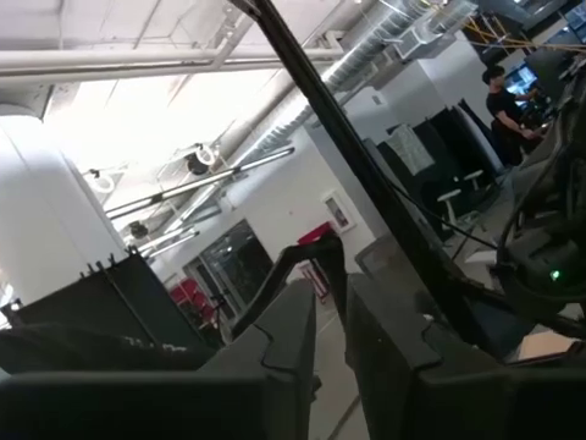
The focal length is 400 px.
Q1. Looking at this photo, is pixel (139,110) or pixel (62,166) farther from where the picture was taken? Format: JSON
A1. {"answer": "pixel (139,110)"}

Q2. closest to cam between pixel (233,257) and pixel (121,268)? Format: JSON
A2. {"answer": "pixel (121,268)"}

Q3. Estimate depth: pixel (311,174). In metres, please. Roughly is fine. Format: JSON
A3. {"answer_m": 5.6}

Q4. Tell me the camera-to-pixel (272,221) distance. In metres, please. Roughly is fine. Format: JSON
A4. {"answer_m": 5.6}

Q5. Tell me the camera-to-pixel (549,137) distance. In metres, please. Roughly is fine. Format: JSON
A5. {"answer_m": 0.4}

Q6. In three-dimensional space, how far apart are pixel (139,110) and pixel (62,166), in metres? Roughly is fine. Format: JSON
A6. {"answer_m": 1.0}

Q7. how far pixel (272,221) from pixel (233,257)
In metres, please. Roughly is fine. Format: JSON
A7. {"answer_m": 0.7}

